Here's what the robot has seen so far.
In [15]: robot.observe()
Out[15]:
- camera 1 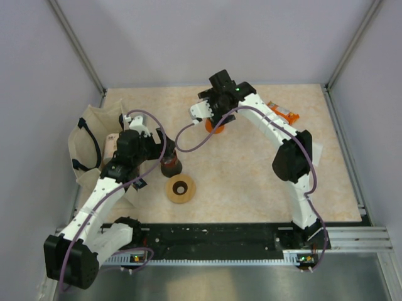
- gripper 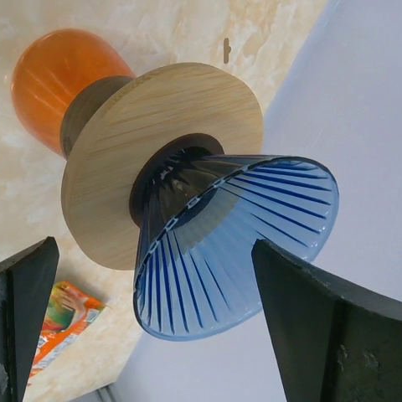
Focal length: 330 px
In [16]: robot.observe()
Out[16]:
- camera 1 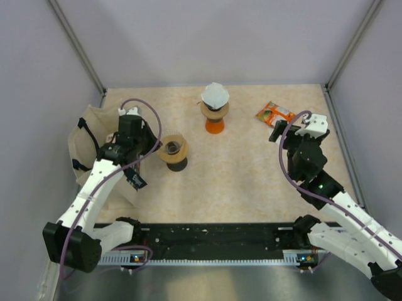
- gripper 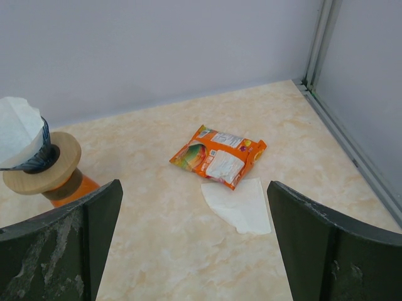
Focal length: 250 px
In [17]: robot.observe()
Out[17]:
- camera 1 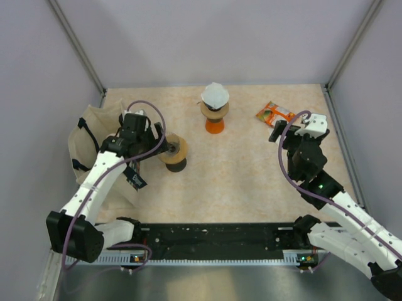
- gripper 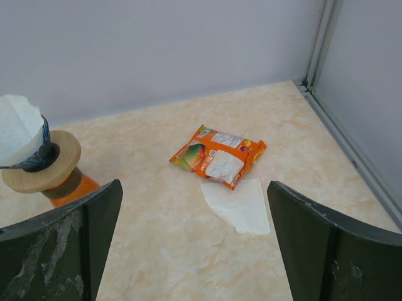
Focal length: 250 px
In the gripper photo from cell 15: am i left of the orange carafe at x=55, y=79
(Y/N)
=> N
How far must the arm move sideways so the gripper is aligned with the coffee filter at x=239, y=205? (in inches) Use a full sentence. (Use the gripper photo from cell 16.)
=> Seen from the wrist camera, the coffee filter at x=239, y=205 is offset from the fingertips by 2.9 inches right.
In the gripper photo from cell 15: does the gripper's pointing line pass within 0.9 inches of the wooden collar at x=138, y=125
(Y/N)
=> N
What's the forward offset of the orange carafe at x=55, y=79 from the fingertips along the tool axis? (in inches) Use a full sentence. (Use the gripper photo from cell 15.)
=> The gripper's remaining advance to be level with the orange carafe at x=55, y=79 is 4.2 inches.
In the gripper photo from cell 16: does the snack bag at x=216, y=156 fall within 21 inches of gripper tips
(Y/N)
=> Y
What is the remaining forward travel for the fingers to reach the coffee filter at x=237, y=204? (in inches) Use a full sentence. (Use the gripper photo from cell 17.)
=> For the fingertips to be even with the coffee filter at x=237, y=204, the arm must advance 5.4 inches.
